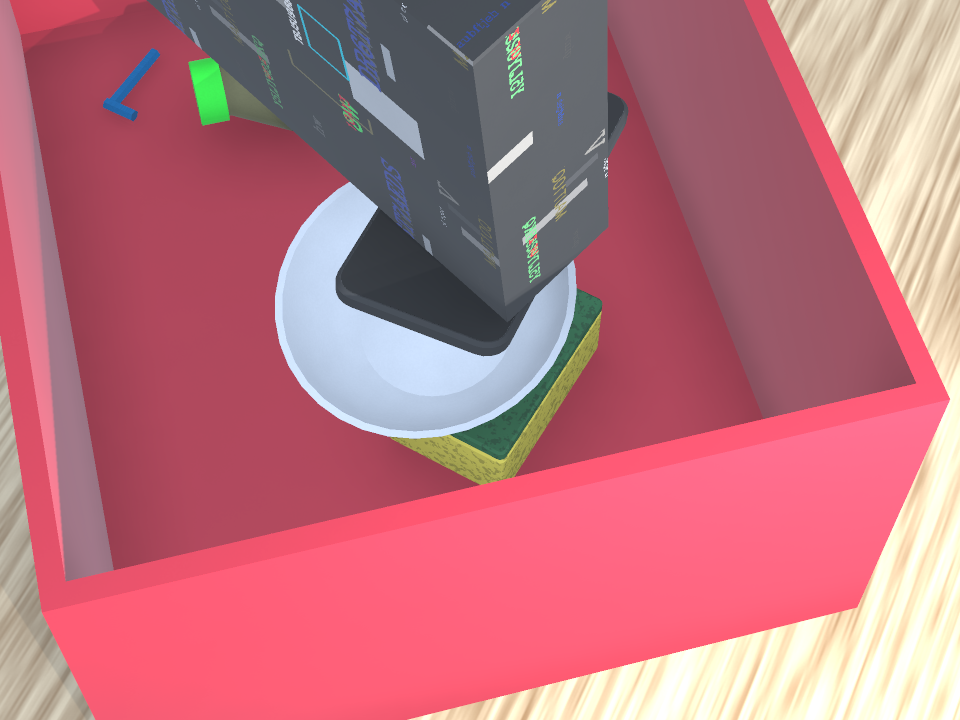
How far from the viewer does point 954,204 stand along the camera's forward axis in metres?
0.85

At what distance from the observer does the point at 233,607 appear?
1.948 ft

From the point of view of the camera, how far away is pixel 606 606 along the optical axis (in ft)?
2.22

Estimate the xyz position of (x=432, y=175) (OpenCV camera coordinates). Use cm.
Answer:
(-1.6, -6.3, 62.3)

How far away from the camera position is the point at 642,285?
82.6cm

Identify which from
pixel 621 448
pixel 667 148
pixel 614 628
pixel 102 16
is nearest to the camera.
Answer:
pixel 614 628

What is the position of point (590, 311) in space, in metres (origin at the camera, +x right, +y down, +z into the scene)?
(0.047, -0.021, 0.774)

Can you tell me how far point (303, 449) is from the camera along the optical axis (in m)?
0.78

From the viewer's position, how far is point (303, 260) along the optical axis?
2.462 ft

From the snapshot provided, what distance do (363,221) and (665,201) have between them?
0.530ft

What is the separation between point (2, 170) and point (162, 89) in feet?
0.77

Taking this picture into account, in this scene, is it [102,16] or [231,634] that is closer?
[231,634]

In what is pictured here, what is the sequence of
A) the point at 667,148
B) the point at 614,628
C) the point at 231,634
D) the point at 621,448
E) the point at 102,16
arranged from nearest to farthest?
the point at 231,634 → the point at 614,628 → the point at 621,448 → the point at 667,148 → the point at 102,16

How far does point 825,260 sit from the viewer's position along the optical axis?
0.67m

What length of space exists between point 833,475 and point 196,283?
326 millimetres

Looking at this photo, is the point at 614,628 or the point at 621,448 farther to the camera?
the point at 621,448

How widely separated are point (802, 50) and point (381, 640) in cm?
40.8

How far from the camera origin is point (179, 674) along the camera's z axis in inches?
24.70

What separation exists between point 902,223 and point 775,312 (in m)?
0.14

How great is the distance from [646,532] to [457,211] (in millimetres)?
129

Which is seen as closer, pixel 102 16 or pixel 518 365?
pixel 518 365

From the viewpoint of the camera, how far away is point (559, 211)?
64.8cm

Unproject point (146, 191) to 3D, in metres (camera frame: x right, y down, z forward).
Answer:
(-0.156, -0.079, 0.852)
